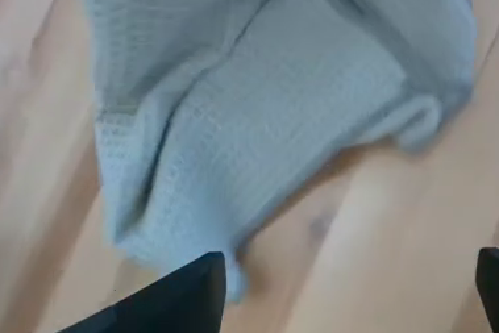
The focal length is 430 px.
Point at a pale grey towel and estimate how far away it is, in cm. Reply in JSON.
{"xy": [281, 58], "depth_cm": 26.9}
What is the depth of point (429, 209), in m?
0.250
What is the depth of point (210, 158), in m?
0.267
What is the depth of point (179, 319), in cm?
7.9
